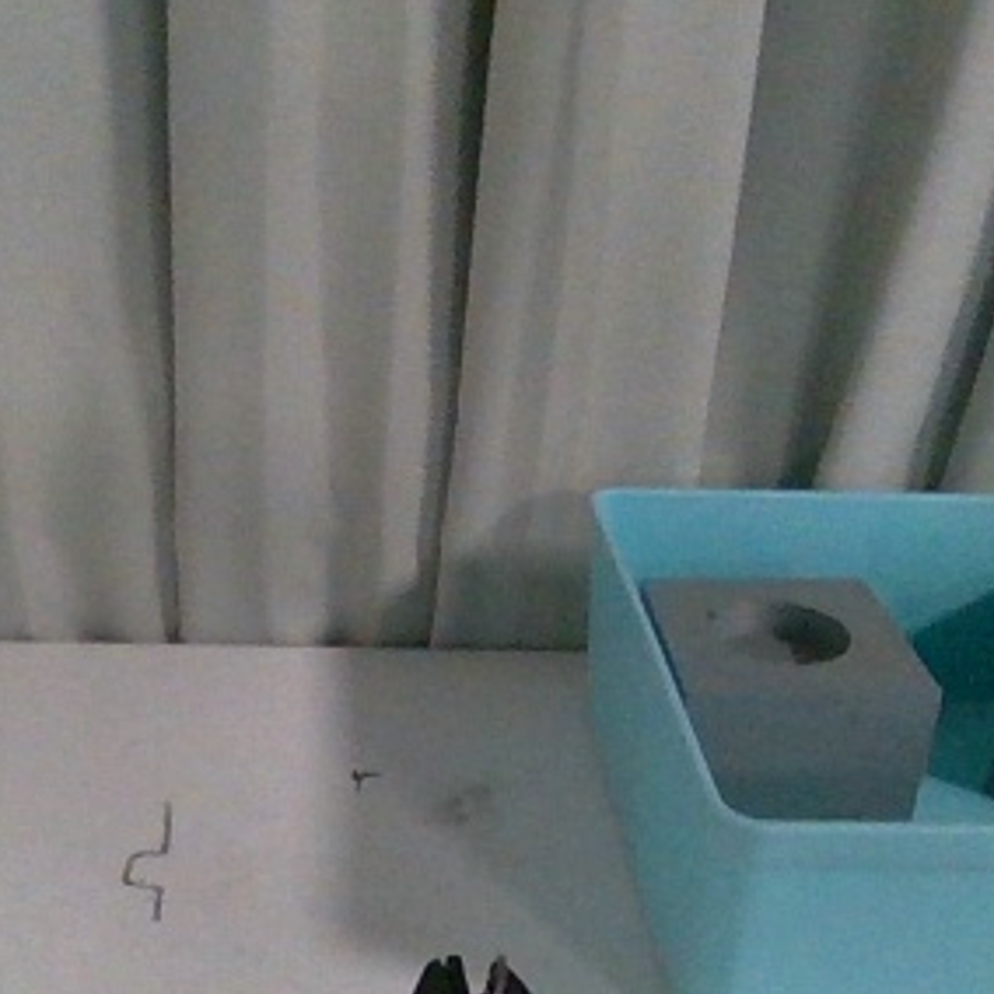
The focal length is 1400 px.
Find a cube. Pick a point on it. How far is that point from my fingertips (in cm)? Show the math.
Where the fingertips would meet: pixel (435, 973), depth ≈ 10.2 cm
Cube: pixel (810, 694), depth ≈ 48.1 cm
Ahead = object depth - fingertip depth = 48.1 - 10.2 = 37.9 cm
Right of the fingertips ≈ 16.2 cm
Down from the fingertips ≈ -1.6 cm
Distance = √(ahead² + right² + down²) = √(37.9² + 16.2² + (-1.6)²) = 41.2 cm
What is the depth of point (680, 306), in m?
0.565
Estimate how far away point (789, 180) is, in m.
0.553
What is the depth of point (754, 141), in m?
0.543
